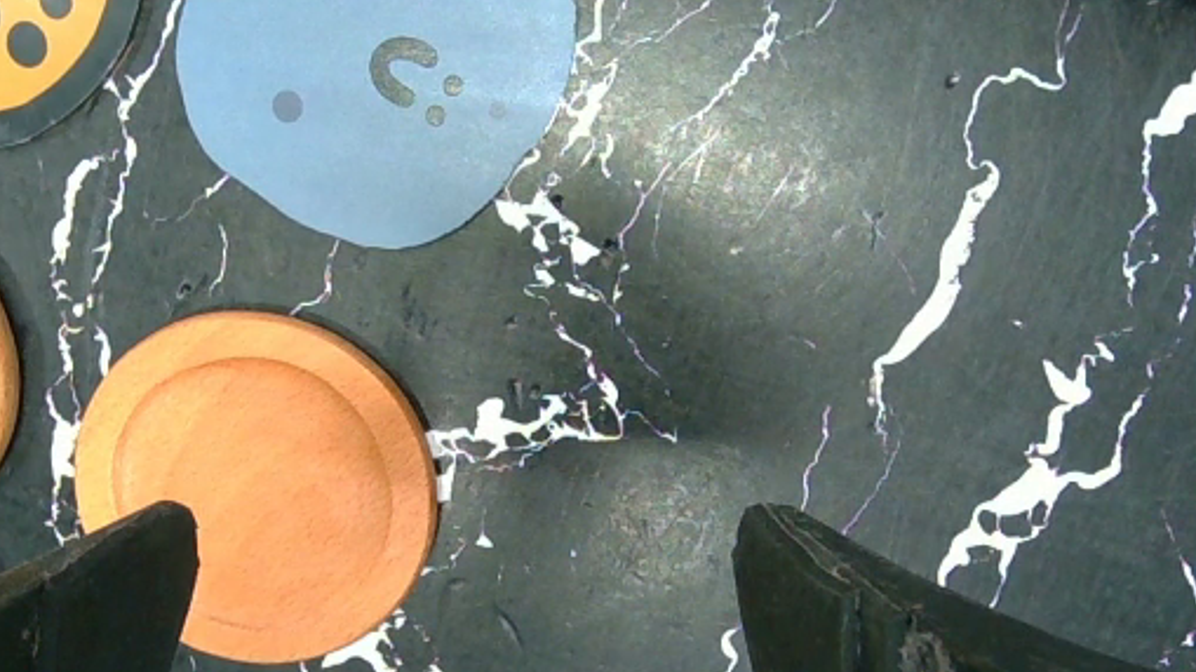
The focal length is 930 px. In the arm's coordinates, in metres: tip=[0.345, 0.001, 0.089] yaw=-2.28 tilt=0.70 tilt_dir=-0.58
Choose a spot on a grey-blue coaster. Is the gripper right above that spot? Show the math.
Grey-blue coaster: pixel (379, 24)
Where the gripper would land: (505, 425)
Error right in the picture ~ -0.028 m
Error up in the picture ~ 0.091 m
Picture right, in the arm's axes = (cos(yaw), sin(yaw)) = (cos(-2.28), sin(-2.28)) = (-0.651, -0.759)
Picture up, in the arm's axes = (-sin(yaw), cos(yaw)) = (0.759, -0.651)
Move = error right * picture right + error up * picture up = -0.028 * (-0.651, -0.759) + 0.091 * (0.759, -0.651) = (0.087, -0.038) m
Goal = tip + move = (0.345, 0.001) + (0.087, -0.038) = (0.432, -0.037) m
Length of the move = sqrt(0.087**2 + (-0.038)**2) = 0.095 m
Lined up (within 0.02 m)? 0.095 >= 0.02, so no
